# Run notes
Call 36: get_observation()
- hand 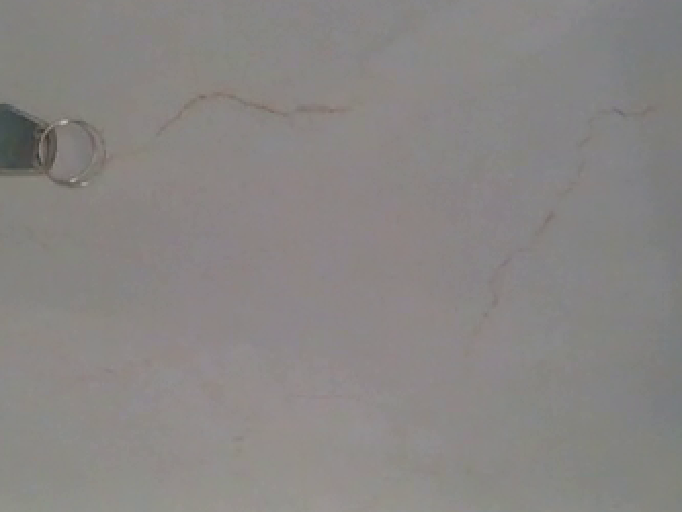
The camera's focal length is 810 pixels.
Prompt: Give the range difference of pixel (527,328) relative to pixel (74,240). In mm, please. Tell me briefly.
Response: Something like 112 millimetres.

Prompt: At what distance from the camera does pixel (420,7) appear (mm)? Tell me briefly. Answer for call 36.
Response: Approximately 390 millimetres.

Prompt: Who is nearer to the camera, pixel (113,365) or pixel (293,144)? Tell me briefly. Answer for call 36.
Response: Pixel (113,365) is nearer the lens.

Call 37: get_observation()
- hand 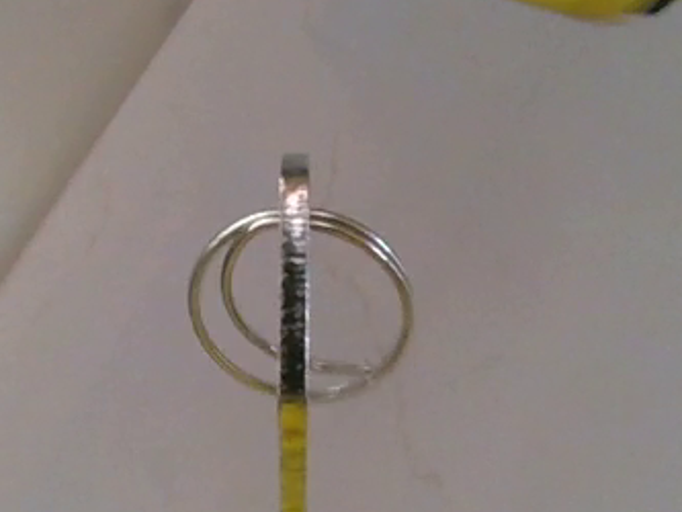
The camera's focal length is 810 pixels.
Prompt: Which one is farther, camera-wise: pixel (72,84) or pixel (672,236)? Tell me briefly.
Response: Pixel (72,84), by depth.

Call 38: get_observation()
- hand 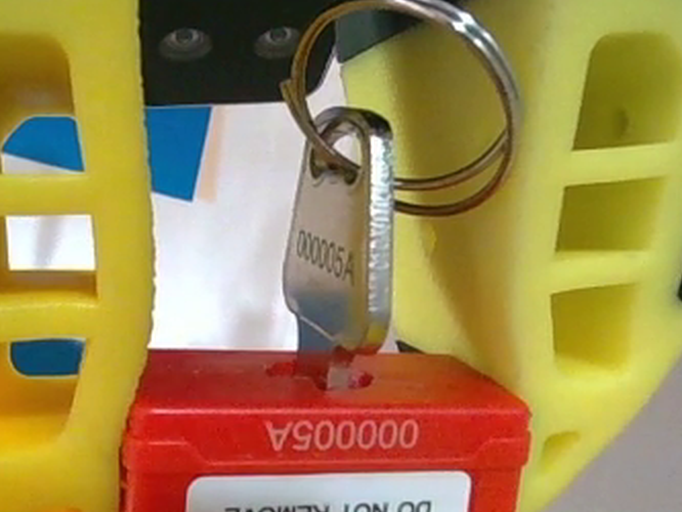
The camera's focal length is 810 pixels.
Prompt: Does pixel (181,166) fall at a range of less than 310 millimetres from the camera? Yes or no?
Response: No

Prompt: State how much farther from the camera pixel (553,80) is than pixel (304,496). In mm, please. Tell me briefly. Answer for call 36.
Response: by 147 millimetres

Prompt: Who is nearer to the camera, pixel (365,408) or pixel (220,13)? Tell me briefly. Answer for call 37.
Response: Pixel (365,408) is closest.

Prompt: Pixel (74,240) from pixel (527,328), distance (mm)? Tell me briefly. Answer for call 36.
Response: That's roughly 210 millimetres.

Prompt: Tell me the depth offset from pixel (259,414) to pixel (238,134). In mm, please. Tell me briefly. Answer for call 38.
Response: Around 585 millimetres deeper.

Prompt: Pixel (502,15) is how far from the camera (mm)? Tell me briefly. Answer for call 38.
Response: Close to 72 millimetres.

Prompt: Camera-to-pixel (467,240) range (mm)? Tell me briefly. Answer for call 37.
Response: Looks like 350 millimetres.

